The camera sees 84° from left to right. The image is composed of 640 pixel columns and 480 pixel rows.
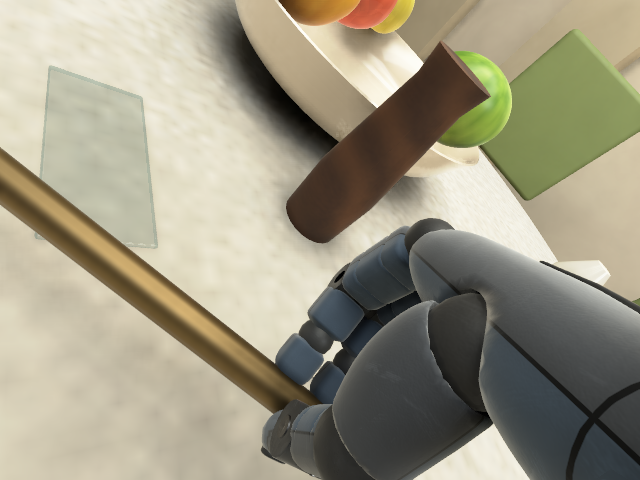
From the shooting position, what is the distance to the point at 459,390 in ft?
0.216

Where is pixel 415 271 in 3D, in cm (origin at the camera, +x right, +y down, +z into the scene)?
(2.6, 0.9, 9.7)

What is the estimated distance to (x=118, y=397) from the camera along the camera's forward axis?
15.2 centimetres

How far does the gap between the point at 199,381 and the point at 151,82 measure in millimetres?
230

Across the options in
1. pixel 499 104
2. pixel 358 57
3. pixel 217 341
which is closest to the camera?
pixel 217 341

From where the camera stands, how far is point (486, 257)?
0.258ft

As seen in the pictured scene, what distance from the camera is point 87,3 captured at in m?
0.282

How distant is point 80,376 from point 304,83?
273mm

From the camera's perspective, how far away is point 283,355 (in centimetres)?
13.6

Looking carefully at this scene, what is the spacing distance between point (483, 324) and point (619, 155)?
6.400 ft

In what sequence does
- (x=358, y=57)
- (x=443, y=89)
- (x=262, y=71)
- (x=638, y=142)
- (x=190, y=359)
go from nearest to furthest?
(x=190, y=359) → (x=443, y=89) → (x=262, y=71) → (x=358, y=57) → (x=638, y=142)

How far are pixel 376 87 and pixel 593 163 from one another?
1.510 metres

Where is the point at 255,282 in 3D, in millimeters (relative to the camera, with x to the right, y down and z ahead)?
(-42, 28, 233)

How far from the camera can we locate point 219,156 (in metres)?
0.280

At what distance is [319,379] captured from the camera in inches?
5.60

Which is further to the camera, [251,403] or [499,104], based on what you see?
[499,104]

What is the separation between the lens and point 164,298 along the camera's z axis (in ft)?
0.406

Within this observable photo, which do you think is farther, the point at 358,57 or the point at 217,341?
the point at 358,57

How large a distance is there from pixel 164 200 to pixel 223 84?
0.564 ft

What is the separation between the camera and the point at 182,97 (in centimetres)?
29.1

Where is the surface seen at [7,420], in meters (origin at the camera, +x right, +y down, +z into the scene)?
(-0.112, 0.065, 0.128)

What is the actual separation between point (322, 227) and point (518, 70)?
1988 millimetres

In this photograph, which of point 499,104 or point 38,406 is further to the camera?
point 499,104
